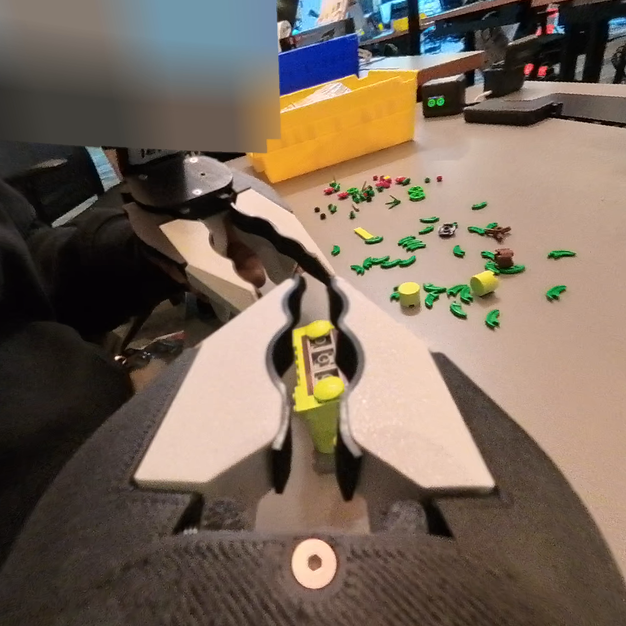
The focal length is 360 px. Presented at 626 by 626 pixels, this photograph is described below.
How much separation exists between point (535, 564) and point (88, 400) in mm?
267

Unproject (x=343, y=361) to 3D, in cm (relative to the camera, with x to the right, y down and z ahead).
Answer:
(0.9, 1.4, 10.7)

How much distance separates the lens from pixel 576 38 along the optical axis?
2.101 m

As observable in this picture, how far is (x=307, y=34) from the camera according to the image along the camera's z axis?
3.934 feet

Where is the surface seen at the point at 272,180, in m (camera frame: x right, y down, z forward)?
(-0.068, -0.226, 0.619)

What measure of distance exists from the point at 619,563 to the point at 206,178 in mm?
298

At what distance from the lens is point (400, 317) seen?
0.907 ft

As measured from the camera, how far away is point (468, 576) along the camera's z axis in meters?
0.049

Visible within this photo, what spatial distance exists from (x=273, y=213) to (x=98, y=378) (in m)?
0.175

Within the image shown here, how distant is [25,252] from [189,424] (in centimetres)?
29.4

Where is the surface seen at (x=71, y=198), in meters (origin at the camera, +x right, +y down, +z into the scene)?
(-0.893, -0.425, 1.353)

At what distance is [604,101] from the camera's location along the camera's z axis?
565mm

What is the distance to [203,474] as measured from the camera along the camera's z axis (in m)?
0.065

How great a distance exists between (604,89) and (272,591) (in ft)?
2.841

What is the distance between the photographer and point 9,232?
275mm

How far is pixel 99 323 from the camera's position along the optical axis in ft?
1.238

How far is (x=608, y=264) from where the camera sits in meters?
0.268

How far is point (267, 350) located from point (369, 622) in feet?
0.197
